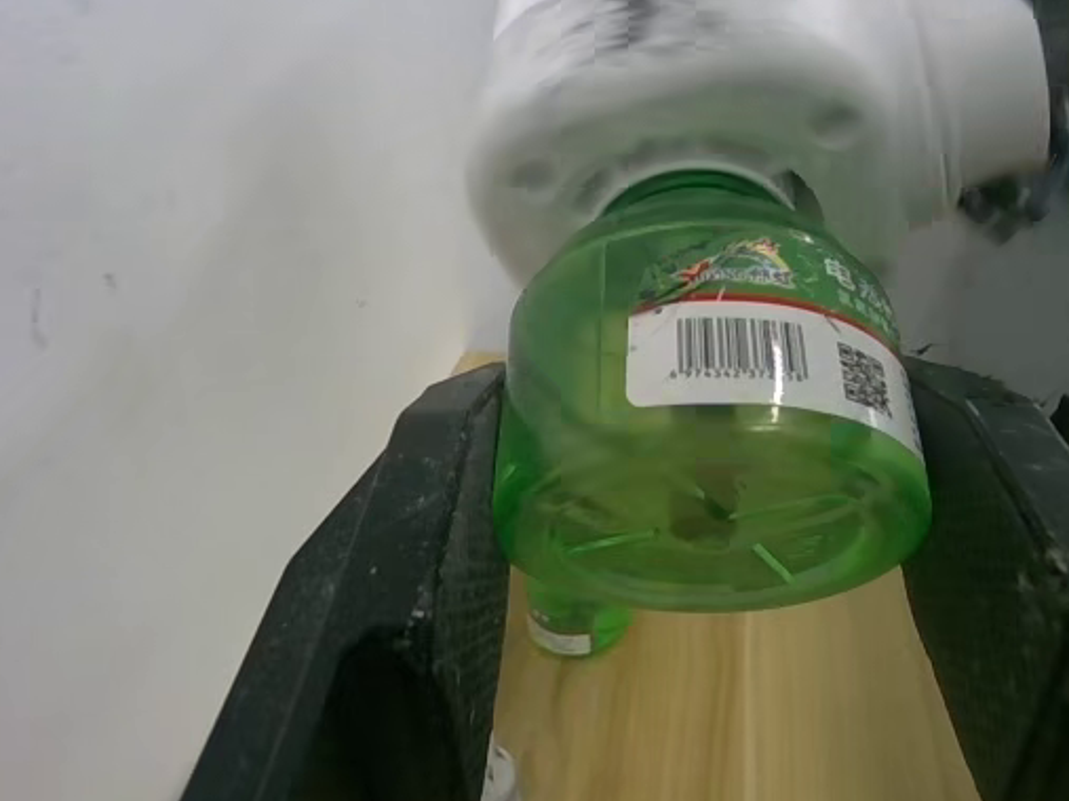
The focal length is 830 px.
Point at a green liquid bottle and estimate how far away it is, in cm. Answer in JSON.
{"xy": [709, 450], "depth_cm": 6.7}
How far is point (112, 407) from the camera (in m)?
0.235
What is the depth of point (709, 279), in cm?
7.4
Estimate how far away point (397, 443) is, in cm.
7.4
